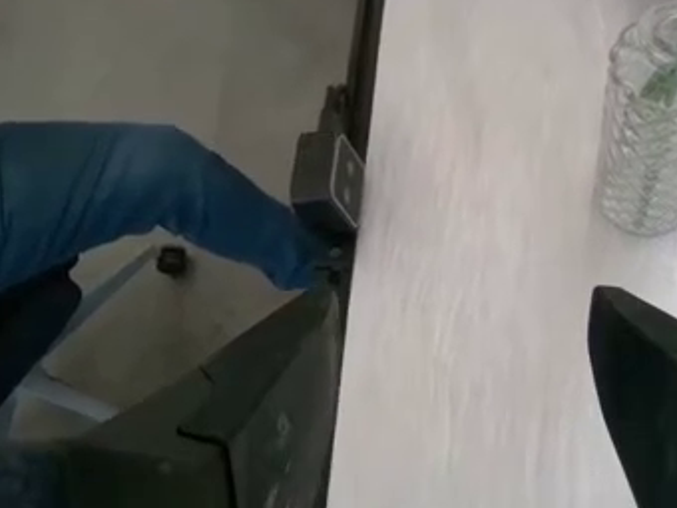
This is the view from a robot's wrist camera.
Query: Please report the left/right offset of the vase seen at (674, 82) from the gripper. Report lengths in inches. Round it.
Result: 4 in to the right
